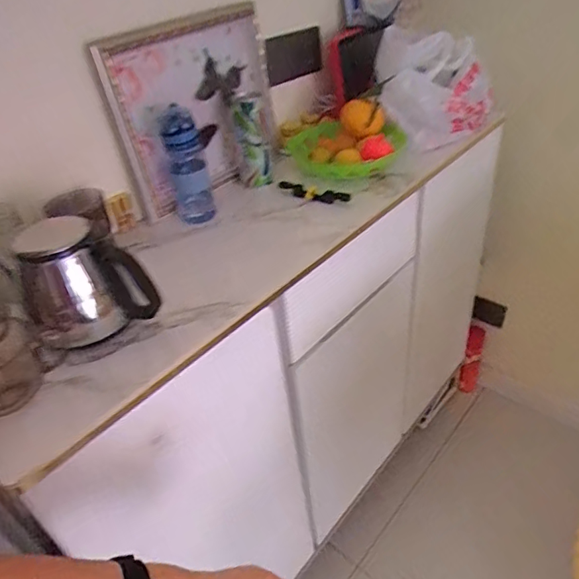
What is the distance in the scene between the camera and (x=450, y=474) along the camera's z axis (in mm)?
1456

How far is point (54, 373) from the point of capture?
1.869 feet

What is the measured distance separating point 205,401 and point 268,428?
0.17 meters

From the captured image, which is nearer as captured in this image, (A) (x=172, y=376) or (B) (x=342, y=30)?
(A) (x=172, y=376)

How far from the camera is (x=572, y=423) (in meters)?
1.59

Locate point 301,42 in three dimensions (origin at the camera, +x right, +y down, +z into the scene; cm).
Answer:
(2.7, -54.1, 106.2)

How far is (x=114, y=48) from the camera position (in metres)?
0.71

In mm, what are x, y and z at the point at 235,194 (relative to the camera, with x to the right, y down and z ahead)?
(-100, -177, 902)

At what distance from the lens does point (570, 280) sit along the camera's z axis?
1559 mm

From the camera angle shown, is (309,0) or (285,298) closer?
(285,298)

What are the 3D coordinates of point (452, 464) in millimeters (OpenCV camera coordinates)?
(497, 535, 1483)

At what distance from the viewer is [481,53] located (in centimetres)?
127.2

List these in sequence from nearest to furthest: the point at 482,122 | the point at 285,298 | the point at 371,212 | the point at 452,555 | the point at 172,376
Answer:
the point at 172,376 → the point at 285,298 → the point at 371,212 → the point at 482,122 → the point at 452,555

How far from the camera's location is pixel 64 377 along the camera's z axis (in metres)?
0.57

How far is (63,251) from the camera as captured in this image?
544 mm

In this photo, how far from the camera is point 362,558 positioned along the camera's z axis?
1.28m

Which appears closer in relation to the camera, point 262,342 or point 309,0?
point 262,342

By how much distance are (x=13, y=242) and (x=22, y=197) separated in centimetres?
18.2

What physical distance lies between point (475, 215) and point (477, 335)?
0.44 meters

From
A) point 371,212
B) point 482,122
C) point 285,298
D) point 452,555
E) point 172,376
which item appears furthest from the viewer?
point 452,555

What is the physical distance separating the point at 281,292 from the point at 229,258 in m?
0.17

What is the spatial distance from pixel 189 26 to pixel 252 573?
82.6 cm

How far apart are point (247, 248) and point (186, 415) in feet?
1.06
